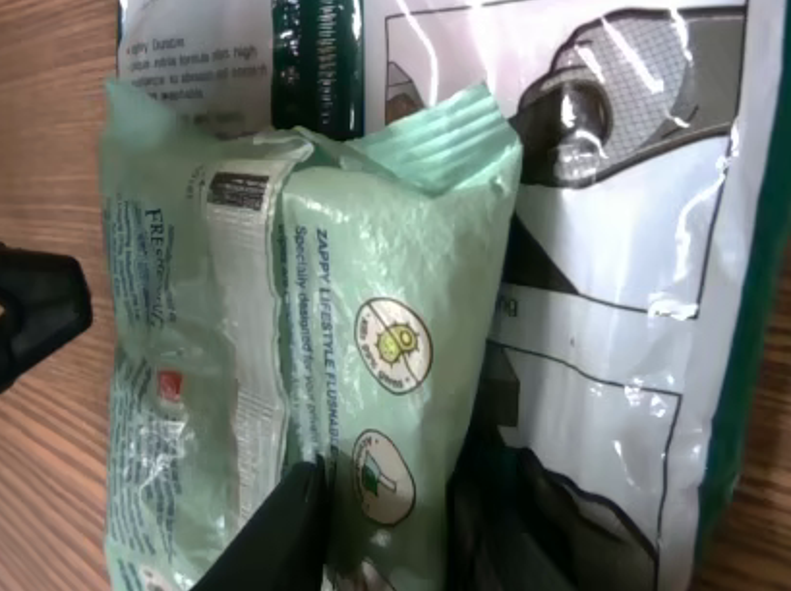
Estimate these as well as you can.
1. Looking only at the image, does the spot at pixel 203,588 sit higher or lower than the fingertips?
Lower
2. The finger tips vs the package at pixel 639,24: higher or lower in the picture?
Lower
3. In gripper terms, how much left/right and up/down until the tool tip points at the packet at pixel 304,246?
0.4 inches left, then 1.5 inches up
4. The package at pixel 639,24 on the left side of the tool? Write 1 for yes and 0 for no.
0
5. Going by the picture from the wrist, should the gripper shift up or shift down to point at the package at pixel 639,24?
Up
